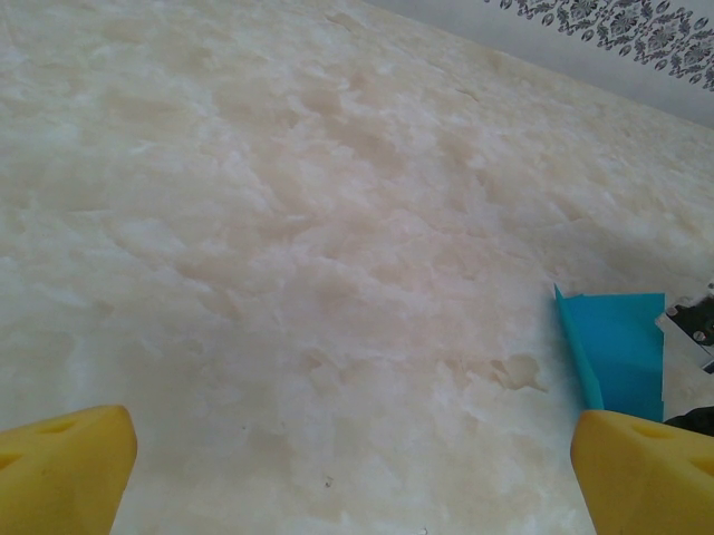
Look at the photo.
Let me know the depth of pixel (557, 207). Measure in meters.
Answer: 0.418 m.
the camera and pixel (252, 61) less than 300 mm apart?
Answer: No.
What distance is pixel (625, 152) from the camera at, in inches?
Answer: 20.2 in.
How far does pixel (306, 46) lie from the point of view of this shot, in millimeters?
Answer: 427 mm.
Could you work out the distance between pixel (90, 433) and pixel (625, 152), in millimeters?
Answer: 598 mm.
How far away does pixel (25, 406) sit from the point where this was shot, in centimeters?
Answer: 20.9 cm.
